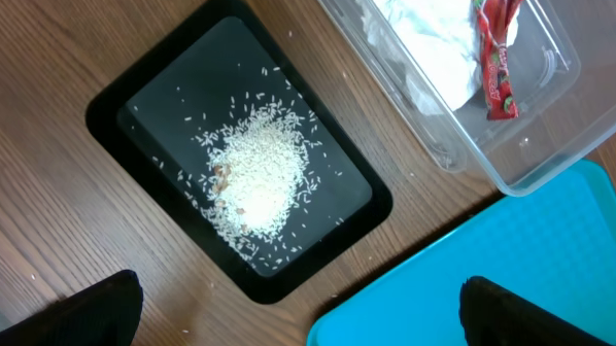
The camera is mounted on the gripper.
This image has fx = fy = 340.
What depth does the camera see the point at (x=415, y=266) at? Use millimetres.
408 mm
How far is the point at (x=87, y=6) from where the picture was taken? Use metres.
0.319 m
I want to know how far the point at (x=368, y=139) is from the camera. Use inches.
14.6 in
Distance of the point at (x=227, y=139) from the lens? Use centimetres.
35.7 cm
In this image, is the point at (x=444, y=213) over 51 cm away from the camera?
no
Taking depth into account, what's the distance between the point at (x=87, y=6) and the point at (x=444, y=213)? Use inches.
17.3 in
